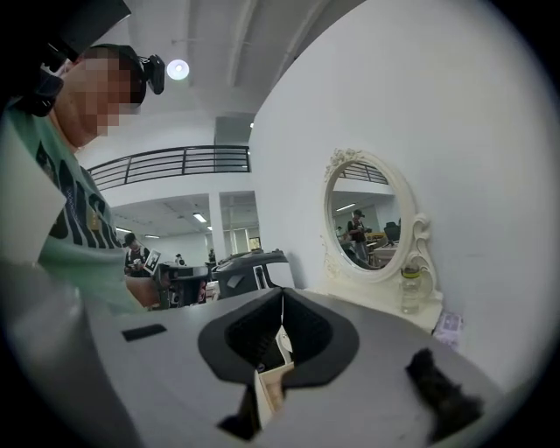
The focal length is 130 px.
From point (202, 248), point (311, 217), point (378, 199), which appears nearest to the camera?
point (378, 199)

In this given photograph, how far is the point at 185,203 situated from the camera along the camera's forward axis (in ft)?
10.431

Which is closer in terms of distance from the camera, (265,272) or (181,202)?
(265,272)

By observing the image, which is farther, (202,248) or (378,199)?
(202,248)

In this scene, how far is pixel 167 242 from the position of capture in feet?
15.356

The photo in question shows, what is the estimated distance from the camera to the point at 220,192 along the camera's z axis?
104.13 inches

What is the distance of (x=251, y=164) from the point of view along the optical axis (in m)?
2.956

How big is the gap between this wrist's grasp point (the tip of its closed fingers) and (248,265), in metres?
1.014

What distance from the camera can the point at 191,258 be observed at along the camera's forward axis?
4.984 metres

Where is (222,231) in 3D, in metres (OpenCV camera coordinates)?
(-1.204, 0.184, 2.537)

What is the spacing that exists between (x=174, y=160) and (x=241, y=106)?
2.702m

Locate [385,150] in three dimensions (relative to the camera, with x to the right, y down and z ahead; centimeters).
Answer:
(42.4, -29.3, 42.0)

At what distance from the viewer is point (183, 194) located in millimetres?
2347

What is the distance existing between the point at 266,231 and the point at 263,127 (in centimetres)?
175.9

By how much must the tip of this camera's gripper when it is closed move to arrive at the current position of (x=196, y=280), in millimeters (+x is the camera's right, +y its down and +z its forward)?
(-202, 89, 167)

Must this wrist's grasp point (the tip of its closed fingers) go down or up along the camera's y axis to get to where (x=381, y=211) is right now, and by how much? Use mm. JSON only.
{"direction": "up", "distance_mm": 103}

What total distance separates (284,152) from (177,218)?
179.56 inches

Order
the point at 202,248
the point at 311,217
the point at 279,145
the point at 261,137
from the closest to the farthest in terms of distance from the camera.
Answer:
the point at 311,217
the point at 279,145
the point at 261,137
the point at 202,248

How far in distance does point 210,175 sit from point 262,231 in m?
1.708

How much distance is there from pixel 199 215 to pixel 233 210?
107.7cm

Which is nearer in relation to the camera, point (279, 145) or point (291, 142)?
point (291, 142)

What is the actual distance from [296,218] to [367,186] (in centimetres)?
72.7

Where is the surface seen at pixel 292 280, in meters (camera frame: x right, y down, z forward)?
(0.100, 0.551, 1.189)

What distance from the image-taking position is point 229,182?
2762mm

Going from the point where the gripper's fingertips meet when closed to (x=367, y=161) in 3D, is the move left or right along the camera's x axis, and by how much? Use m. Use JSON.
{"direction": "right", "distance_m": 0.391}

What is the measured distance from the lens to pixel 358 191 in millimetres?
623

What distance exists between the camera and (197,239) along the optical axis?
17.272ft
